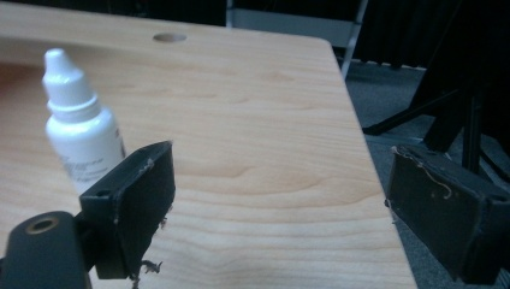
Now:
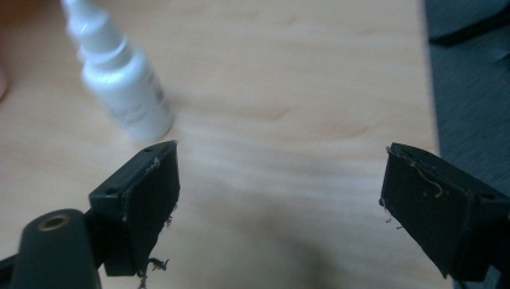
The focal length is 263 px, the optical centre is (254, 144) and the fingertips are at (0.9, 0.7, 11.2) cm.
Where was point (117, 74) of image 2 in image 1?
[82, 126]
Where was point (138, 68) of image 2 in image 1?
[105, 122]
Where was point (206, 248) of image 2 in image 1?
out of view
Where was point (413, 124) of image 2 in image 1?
[358, 175]
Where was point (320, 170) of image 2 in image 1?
[284, 217]
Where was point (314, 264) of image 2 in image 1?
out of view
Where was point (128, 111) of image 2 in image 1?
[87, 166]
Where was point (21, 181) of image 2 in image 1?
out of view
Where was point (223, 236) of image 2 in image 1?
out of view
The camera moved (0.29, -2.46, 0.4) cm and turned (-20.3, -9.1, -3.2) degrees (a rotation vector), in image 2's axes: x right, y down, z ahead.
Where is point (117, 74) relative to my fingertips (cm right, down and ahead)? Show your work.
In image 1: (82, 126)
Lens distortion: small
With the camera's turn undone = (82, 126) rotated by (20.3, 9.1, 3.2) degrees = (128, 23)
Disparity in y = 23 - 74 = -51 px
Pixels from centre = 23 - 144 = -121 px
Depth = (focal length * move down - pixels from centre * move ahead) / disparity = (263 * (-2.46) - (-121) * 0.4) / (-51) = (-646.98 - (-48.4)) / (-51) = -598.58 / (-51) = 11.7 cm
Right of the camera = (x - centre x) * depth / focal length = (117 - 254) * 11.7 / 263 = -6.1 cm
Down from the camera = (y - centre y) * depth / focal length = (74 - 144) * 11.7 / 263 = -3.1 cm
Offset = (right, down, depth) - fingertips = (-6.1, -3.1, 11.7) - (0.9, 0.7, 11.2) = (-7.0, -3.8, 0.5) cm
Is that point where the fingertips would close? no
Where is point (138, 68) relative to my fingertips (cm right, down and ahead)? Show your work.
In image 1: (105, 122)
Lens distortion: small
With the camera's turn undone = (105, 122) rotated by (20.3, 9.1, 3.2) degrees = (149, 19)
Disparity in y = 19 - 68 = -49 px
Pixels from centre = 19 - 144 = -125 px
Depth = (focal length * move down - pixels from centre * move ahead) / disparity = (263 * (-2.46) - (-125) * 0.4) / (-49) = (-646.98 - (-50)) / (-49) = -596.98 / (-49) = 12.2 cm
Right of the camera = (x - centre x) * depth / focal length = (138 - 254) * 12.2 / 263 = -5.4 cm
Down from the camera = (y - centre y) * depth / focal length = (68 - 144) * 12.2 / 263 = -3.5 cm
Offset = (right, down, depth) - fingertips = (-5.4, -3.5, 12.2) - (0.9, 0.7, 11.2) = (-6.3, -4.2, 1.0) cm
Is that point where the fingertips would close? no
